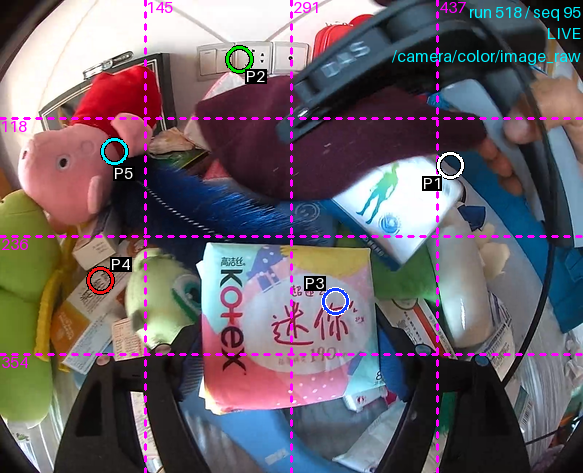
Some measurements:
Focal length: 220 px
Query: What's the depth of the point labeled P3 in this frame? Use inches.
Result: 4 inches, roughly.
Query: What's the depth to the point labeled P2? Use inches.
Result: The depth is 13 inches.
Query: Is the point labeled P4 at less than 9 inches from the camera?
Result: Yep.
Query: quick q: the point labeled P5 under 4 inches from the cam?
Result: Nope.
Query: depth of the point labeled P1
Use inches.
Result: The camera is 14 inches from the point labeled P1.
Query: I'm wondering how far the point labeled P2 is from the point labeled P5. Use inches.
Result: Approximately 14 inches.
